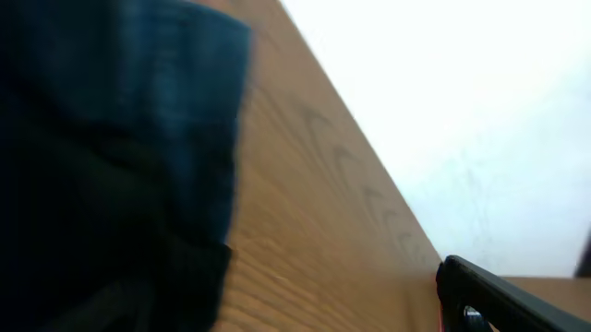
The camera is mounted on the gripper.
Work out how far point (322, 29) is from the white wall at pixel (463, 112).
23.2 cm
Check whether the distance from the camera to the white wall at pixel (463, 112) exceeds 20 cm. Answer yes or no.
yes
Quick one: depth of point (540, 149)?
46.1 cm
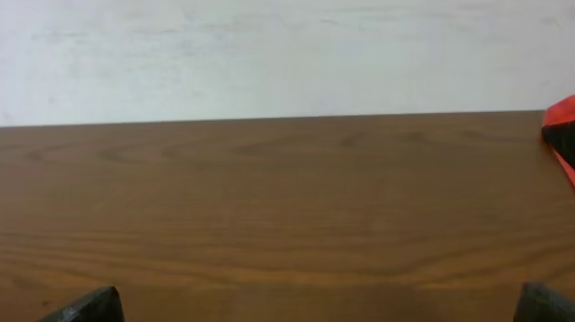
Work out how far point (362, 140) is from the pale wall at pixel (293, 26).
18.3 cm
Check whether the distance from the camera to point (419, 100) exceeds 40 cm. Answer yes or no.
yes
Quick one: depth of the pale wall at pixel (293, 26)?
55.2 cm
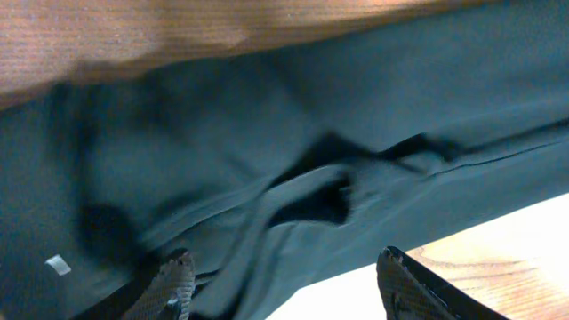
Work out how far the black trousers at pixel (293, 169) is from point (70, 138).
12.3 cm
Check whether the distance from the camera to the black trousers at pixel (293, 169) exceeds 9 cm. Answer yes or no.
yes
Quick one: depth of point (70, 138)?
15.2 cm
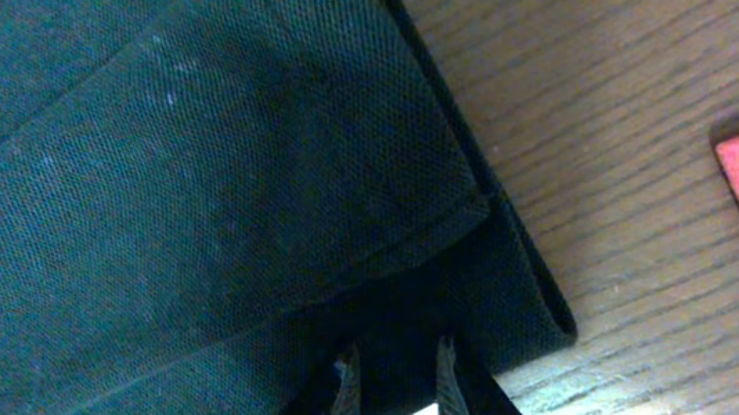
Work out how far point (184, 118) is from the folded corner hem at pixel (511, 284).
8.0 cm
Check whether the distance from the camera to the folded corner hem at pixel (511, 284) exceeds 5.3 cm. Answer yes or no.
yes
Quick one: depth of point (503, 361)?
9.5 cm
